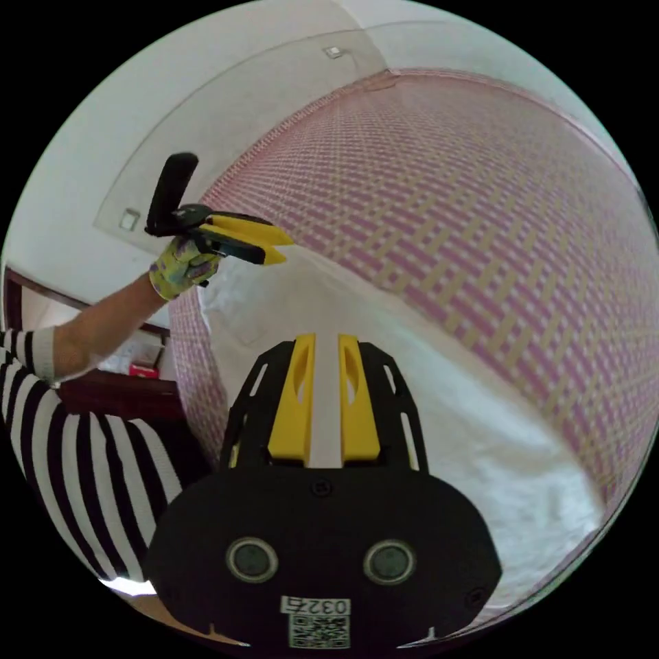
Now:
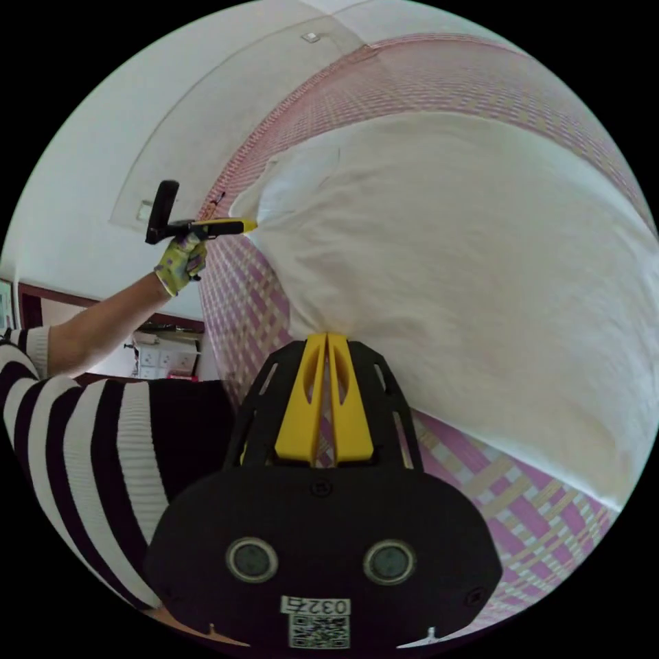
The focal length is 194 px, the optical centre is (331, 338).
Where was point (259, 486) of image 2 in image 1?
on the gripper
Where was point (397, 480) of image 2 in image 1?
on the gripper
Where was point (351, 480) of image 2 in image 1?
on the gripper
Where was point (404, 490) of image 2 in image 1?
on the gripper
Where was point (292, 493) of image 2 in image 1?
on the gripper
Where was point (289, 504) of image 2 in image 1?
on the gripper
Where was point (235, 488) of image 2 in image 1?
on the gripper
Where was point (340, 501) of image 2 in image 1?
on the gripper
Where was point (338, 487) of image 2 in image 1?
on the gripper
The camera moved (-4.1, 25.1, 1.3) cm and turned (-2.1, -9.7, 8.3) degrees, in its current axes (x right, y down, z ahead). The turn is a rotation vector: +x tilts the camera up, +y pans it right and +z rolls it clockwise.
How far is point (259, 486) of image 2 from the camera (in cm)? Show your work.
Same point in image 1: it moves with the camera, so can't triangulate
Depth: about 4.3 cm
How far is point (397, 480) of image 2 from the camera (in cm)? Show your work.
Same point in image 1: it moves with the camera, so can't triangulate
Depth: about 4.5 cm
